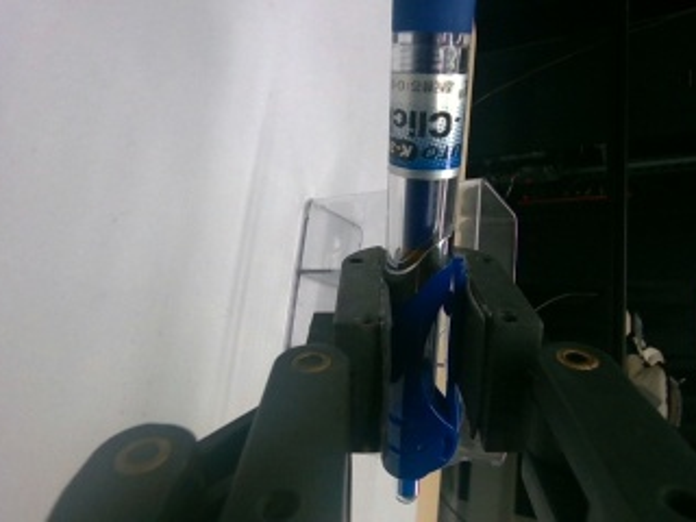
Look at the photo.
> How far does the blue plastic click pen near (427, 218) lie from the point of view of this shot in centimeters? Reply in plain English.
Around 8.0 cm.
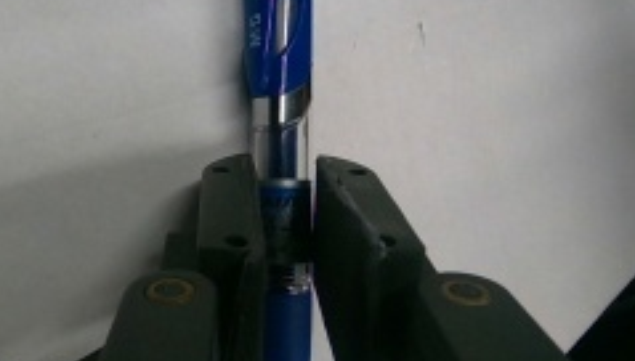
> How far does pixel (352, 33) lie from the point of view of this shot in centimeters? Reply in plain English.
Around 13.4 cm.
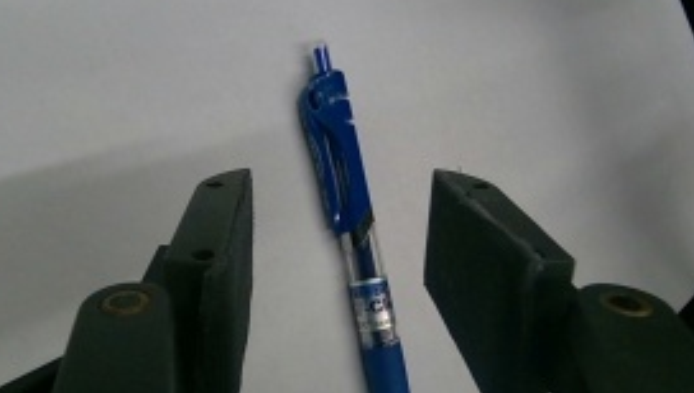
> How far does the pen near (358, 274) lie from the point of view of this shot in centimeters? Reply in plain English.
Around 17.2 cm.
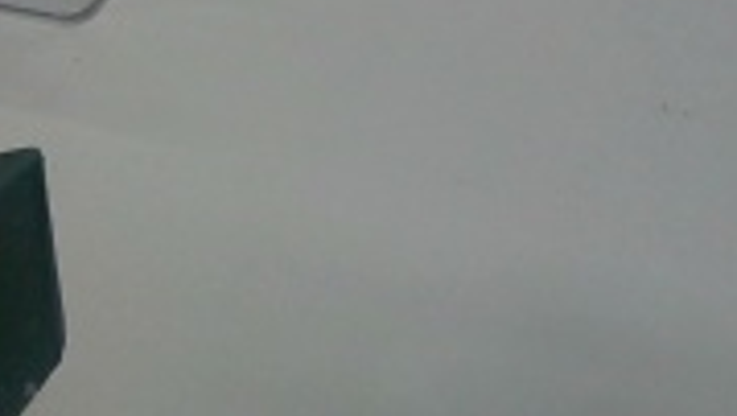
> How far does pixel (496, 18) lie from the point of view of this shot in centimeters? Reply in plain English.
Around 26.0 cm.
